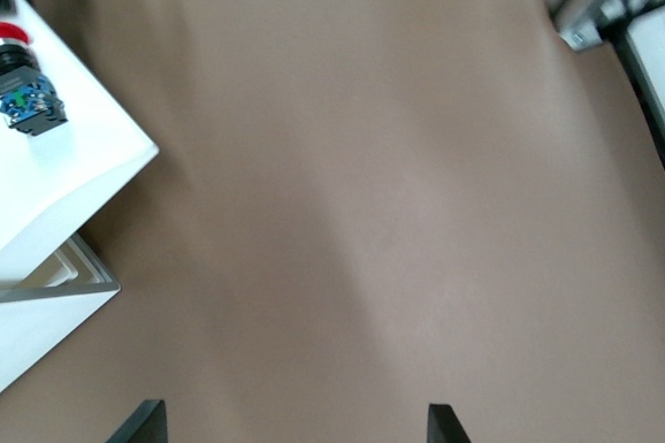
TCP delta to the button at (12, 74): Left by 22.6 centimeters, up by 17.3 centimeters, forward by 18.9 centimeters.
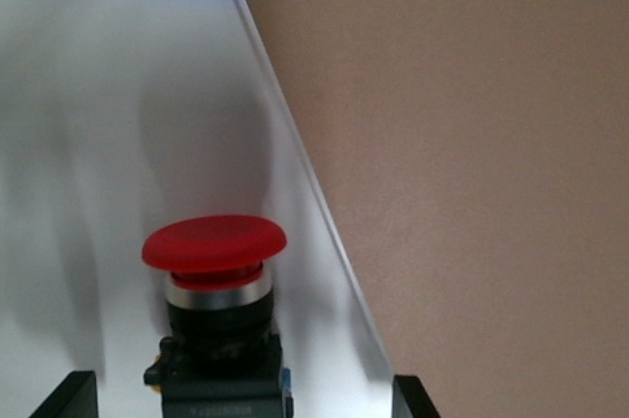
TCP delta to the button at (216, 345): Left by 0.7 centimeters, up by 2.6 centimeters, back by 2.9 centimeters.
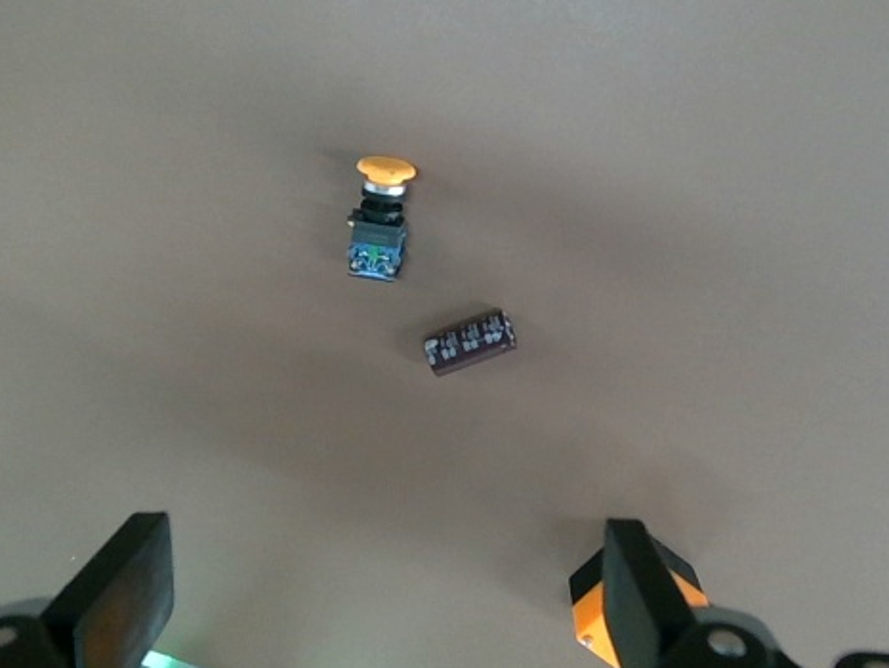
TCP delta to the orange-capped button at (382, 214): Left by 2.7 centimeters, up by 5.7 centimeters, forward by 33.9 centimeters.
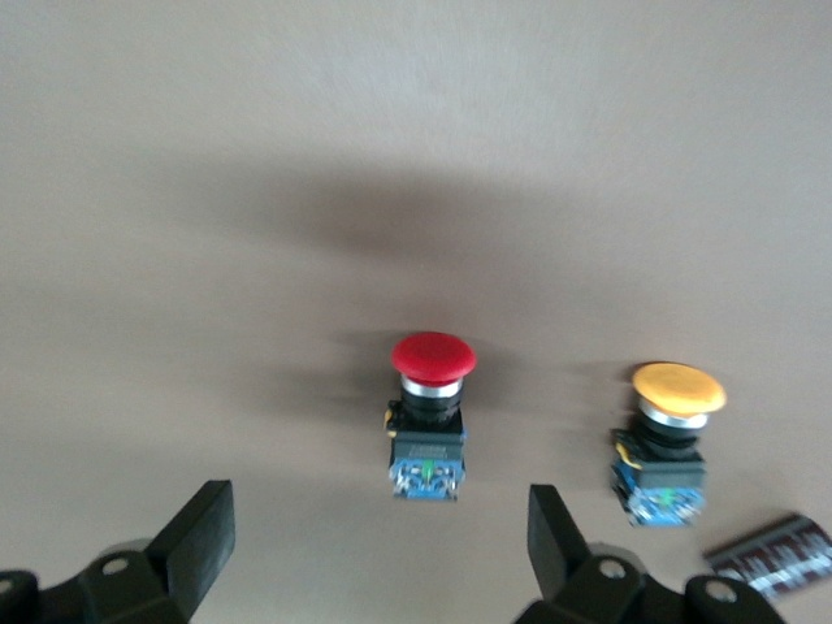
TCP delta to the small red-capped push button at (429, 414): Right by 1.6 centimeters, up by 0.5 centimeters, forward by 7.1 centimeters.
